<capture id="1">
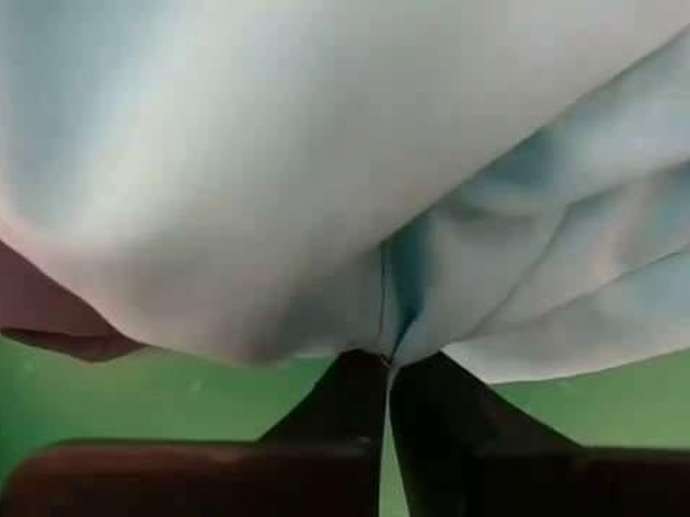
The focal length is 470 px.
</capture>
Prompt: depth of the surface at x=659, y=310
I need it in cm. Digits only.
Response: 12.1

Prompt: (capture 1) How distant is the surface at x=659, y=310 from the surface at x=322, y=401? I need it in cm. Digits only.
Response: 10.0

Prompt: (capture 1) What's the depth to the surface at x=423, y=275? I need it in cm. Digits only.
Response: 10.5

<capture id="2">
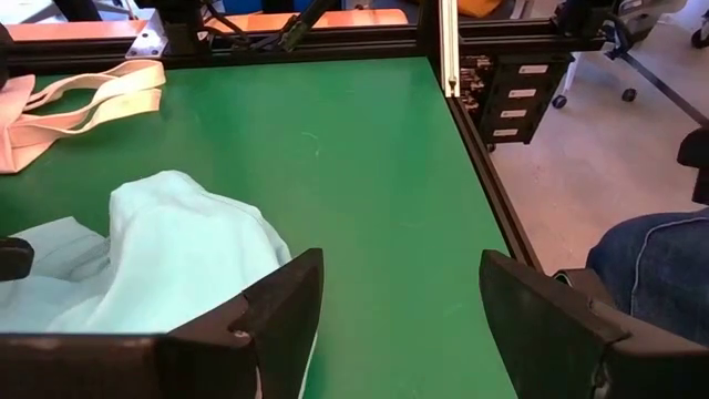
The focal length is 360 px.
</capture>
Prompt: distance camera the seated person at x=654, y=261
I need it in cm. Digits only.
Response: 35.9

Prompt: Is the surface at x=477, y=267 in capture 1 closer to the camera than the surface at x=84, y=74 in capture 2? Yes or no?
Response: yes

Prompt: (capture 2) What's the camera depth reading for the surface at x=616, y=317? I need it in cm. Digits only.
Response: 6.5

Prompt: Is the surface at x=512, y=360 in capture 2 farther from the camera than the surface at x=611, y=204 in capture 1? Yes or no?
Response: no

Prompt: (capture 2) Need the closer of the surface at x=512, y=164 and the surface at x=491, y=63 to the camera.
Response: surface at x=491, y=63

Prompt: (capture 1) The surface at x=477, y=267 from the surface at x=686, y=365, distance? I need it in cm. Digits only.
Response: 7.2

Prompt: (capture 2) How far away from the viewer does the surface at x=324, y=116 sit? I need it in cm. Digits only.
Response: 45.4

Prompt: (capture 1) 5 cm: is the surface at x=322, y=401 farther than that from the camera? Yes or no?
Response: yes

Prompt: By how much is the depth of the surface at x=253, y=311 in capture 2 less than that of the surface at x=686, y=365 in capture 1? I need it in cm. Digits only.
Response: 6.3

